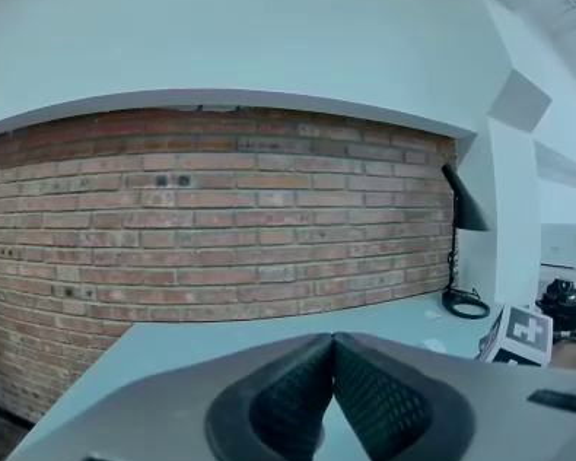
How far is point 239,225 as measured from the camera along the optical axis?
683 millimetres

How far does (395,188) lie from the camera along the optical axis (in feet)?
2.43

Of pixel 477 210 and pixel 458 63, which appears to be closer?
pixel 477 210

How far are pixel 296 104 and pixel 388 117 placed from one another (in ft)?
1.03

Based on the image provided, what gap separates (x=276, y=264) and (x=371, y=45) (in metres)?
0.80

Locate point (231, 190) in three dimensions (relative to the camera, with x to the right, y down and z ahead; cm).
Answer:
(-17.7, -12.2, 67.6)

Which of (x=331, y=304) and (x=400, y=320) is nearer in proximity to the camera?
(x=400, y=320)

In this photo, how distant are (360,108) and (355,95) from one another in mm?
50

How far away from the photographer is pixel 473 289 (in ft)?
2.17

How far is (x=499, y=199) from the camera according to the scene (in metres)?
0.59

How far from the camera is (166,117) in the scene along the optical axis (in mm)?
639

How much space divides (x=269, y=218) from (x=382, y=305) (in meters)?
0.51

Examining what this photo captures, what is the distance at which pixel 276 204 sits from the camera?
0.69 metres

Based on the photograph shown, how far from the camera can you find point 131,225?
2.112ft

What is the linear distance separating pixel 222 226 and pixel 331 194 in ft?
1.19

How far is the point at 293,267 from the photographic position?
707 millimetres

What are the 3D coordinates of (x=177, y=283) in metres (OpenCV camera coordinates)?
(-0.347, 0.165, 0.666)

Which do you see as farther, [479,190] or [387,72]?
[479,190]

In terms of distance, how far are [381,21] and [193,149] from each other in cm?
81.8

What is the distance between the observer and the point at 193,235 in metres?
0.67

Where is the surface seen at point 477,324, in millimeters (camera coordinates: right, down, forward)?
(543, 292, 476)
